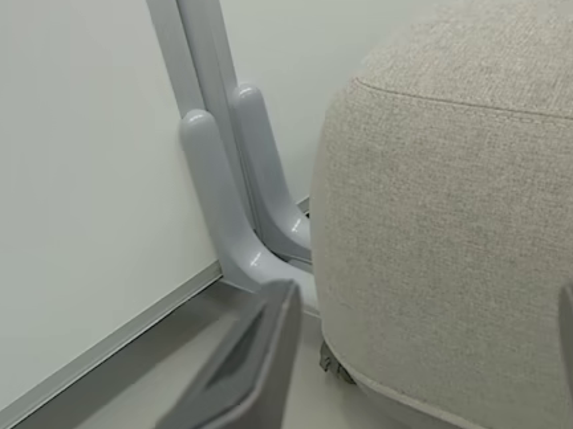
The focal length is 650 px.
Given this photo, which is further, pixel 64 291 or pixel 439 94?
pixel 64 291

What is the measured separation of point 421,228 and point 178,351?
411 mm

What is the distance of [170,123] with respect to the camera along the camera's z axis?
623 millimetres

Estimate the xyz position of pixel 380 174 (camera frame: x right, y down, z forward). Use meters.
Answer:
(0.056, -0.024, 0.380)

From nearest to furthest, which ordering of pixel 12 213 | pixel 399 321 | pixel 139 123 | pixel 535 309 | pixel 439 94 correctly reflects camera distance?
pixel 535 309, pixel 439 94, pixel 399 321, pixel 12 213, pixel 139 123

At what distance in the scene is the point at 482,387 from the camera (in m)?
0.38

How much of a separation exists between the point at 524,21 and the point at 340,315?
22.5 cm

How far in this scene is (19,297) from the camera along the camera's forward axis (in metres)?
0.55

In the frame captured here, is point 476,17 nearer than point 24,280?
Yes

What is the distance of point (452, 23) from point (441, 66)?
4.9 cm

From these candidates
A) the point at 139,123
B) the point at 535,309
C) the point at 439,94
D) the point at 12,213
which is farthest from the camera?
the point at 139,123

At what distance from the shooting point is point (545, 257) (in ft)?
1.02

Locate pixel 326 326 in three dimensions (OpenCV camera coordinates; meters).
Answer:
(0.031, 0.082, 0.478)

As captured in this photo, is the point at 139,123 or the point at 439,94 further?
the point at 139,123

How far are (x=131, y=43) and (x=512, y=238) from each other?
0.38 metres

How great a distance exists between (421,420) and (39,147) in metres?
0.35

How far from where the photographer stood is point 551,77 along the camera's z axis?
325 mm

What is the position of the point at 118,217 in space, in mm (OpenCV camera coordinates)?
(-141, 4, 603)

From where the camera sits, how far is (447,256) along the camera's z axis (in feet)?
1.17

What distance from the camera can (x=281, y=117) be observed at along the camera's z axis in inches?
28.90

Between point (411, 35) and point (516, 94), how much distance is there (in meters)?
0.10

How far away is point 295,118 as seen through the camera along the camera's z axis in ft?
2.45

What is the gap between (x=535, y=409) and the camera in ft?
1.18
